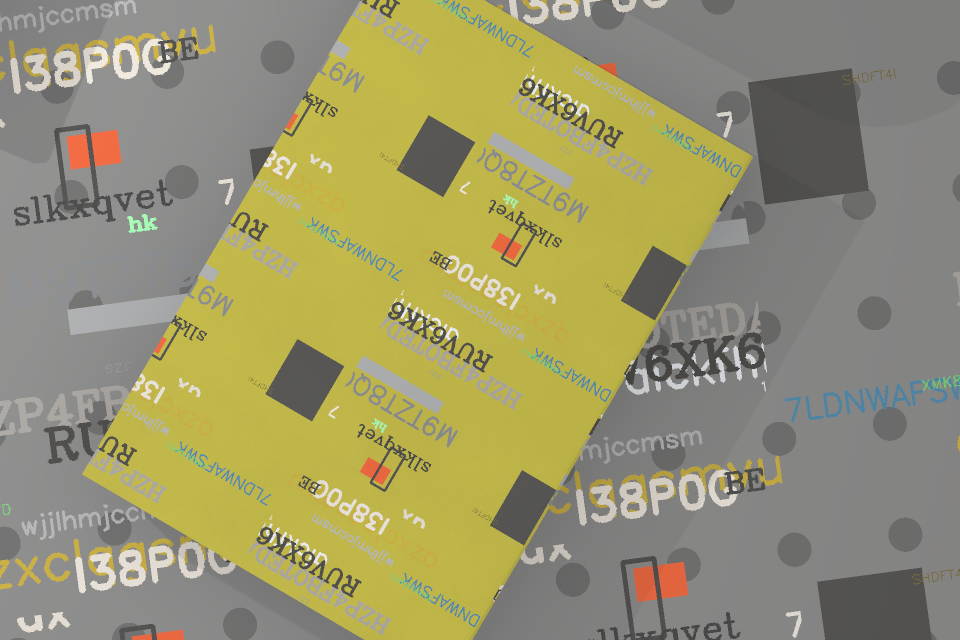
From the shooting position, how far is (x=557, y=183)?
0.936 m

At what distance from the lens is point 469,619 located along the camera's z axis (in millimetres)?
932

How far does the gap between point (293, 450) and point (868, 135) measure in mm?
222

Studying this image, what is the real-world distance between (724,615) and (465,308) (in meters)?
0.137

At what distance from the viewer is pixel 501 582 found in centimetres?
93.2

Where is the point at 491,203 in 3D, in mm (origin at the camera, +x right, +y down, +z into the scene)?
(4, -39, 936)

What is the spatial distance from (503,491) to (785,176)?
14.5 cm

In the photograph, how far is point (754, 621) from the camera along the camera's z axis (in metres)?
0.952

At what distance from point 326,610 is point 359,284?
108mm

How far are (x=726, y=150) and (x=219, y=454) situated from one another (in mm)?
196

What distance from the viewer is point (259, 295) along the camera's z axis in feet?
3.068

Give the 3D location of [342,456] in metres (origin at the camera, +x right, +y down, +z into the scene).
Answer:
(-0.046, 0.045, 0.933)

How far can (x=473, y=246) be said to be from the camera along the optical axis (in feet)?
3.070

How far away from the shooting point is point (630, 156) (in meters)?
0.937

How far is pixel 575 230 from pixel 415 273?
2.17 inches

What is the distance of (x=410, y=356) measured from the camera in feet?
3.066

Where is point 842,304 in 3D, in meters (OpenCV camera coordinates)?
(0.123, -0.005, 0.956)

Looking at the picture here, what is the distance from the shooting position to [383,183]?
0.936 meters
